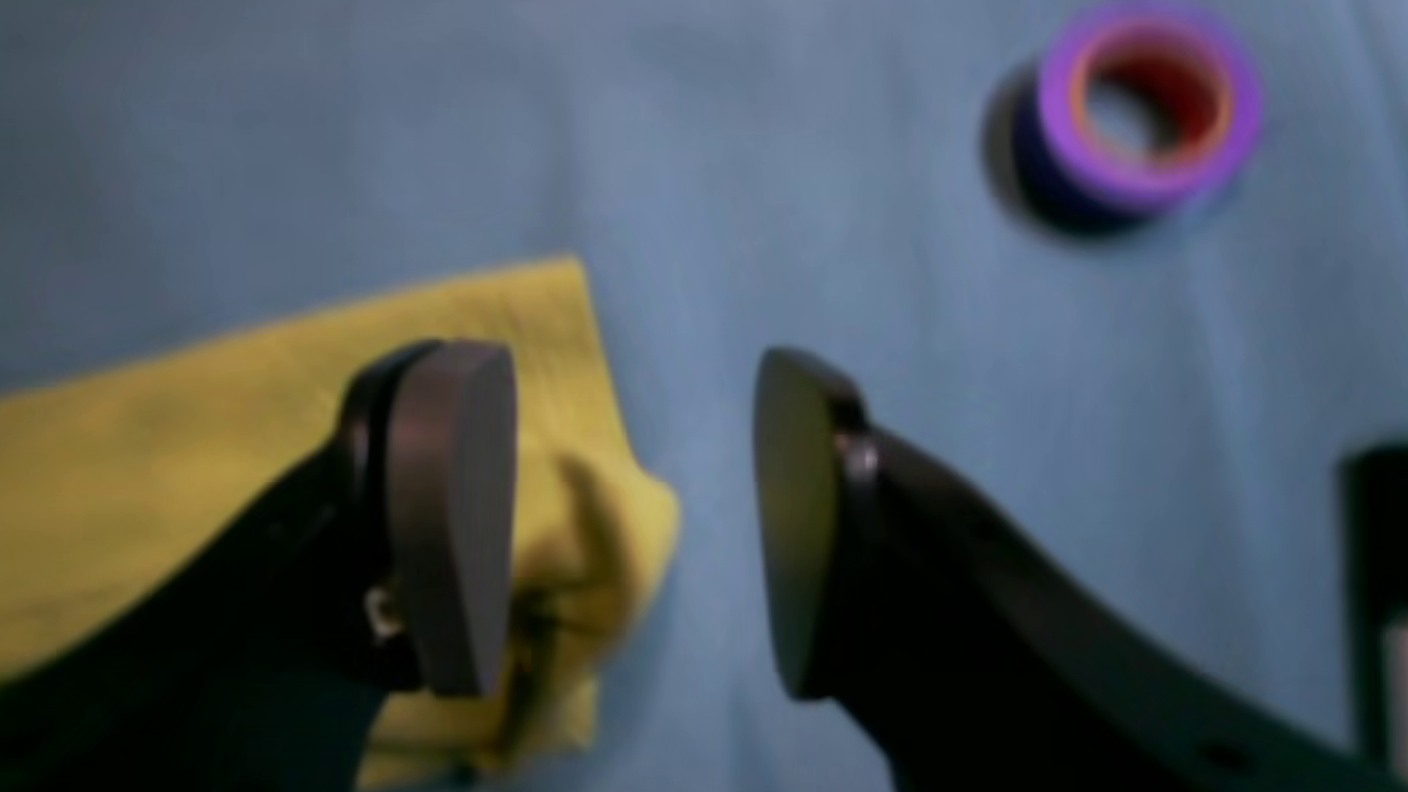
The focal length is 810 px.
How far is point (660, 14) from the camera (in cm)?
20.6
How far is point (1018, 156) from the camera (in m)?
0.199
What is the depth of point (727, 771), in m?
0.180
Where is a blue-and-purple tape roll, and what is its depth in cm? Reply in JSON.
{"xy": [1143, 43], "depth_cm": 19.0}
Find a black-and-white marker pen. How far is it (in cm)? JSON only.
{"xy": [1407, 540], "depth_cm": 18.2}
